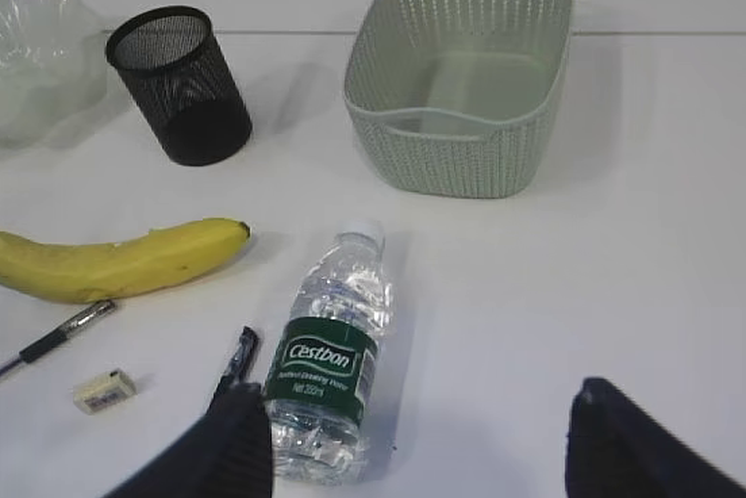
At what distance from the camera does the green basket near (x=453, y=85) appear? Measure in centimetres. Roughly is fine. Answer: 59
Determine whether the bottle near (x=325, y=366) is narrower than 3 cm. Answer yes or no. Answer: No
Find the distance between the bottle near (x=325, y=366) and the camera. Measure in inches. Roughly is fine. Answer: 15
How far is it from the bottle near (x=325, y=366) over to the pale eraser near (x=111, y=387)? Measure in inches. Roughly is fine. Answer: 6
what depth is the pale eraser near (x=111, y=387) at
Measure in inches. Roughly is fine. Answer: 17
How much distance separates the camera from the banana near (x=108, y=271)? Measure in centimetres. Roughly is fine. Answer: 47
